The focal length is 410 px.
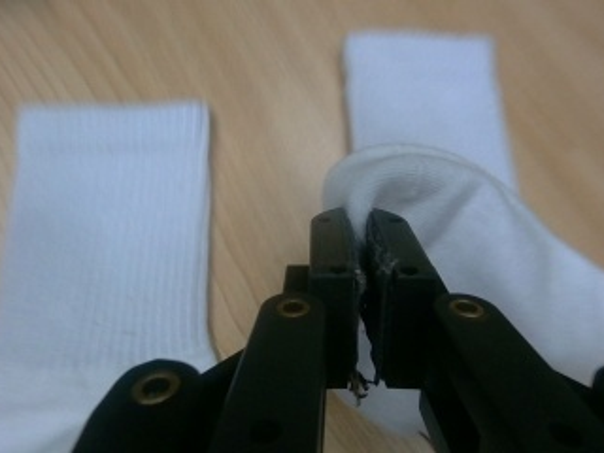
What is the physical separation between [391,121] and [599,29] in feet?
0.439

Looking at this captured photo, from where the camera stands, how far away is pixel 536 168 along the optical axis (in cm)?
17.8

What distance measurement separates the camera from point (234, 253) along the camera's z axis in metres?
0.155

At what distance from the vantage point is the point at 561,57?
0.201m

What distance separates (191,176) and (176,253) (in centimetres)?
3.1

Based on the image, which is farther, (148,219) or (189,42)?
(189,42)

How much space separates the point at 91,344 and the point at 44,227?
4.7 cm

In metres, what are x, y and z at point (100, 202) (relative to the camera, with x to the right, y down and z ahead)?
(-0.075, -0.009, 0.155)

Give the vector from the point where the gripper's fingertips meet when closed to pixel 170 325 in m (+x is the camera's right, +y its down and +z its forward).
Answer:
(-0.057, 0.028, 0.030)

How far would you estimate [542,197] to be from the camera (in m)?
0.174

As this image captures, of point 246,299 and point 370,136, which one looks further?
point 370,136

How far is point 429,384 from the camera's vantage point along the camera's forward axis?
0.247 ft

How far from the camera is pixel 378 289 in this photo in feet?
0.277

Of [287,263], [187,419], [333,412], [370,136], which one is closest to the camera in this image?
[187,419]

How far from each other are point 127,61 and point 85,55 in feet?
0.058

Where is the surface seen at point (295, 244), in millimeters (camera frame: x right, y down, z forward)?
(-2, 7, 159)

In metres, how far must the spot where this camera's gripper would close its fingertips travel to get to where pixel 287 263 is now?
0.048

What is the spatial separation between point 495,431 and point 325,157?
13.4 centimetres

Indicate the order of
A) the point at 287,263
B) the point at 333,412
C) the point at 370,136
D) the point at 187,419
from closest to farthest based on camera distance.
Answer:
the point at 187,419
the point at 333,412
the point at 287,263
the point at 370,136

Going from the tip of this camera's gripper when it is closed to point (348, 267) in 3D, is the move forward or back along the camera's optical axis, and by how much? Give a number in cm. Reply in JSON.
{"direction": "back", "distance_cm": 3.2}

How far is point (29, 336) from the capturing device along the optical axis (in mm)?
138

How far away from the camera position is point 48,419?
0.423 feet

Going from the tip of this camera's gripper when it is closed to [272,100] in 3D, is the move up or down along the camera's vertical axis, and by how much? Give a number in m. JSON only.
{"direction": "up", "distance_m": 0.061}

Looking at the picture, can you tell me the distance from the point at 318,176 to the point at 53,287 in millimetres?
104

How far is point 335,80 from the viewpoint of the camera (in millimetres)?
185

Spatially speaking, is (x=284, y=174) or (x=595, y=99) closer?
(x=284, y=174)

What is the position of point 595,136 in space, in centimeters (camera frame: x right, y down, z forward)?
(13.8, -4.2, 18.7)
